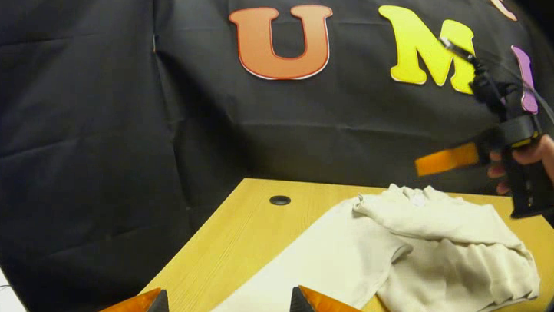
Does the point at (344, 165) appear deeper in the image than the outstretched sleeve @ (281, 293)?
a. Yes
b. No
a
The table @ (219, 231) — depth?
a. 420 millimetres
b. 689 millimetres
a
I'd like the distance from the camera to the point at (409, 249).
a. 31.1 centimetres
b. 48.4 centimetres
a
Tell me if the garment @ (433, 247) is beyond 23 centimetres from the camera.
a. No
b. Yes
b
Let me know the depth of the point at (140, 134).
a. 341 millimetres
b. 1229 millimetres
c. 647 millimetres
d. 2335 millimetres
c
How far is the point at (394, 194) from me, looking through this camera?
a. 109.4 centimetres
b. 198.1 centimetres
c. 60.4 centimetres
c
